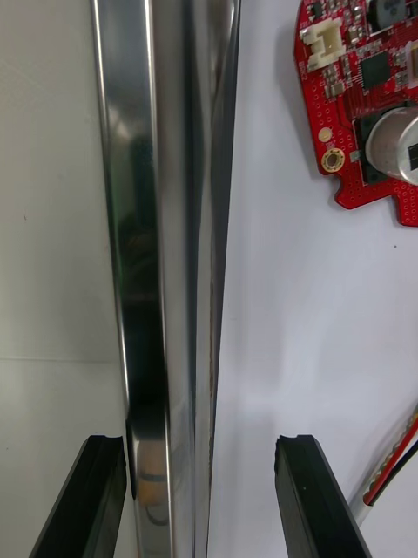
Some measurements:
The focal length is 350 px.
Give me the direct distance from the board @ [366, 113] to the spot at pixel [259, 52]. 3.0 cm.
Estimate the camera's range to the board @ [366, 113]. 8.3 cm.
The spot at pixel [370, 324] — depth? 10.9 cm.
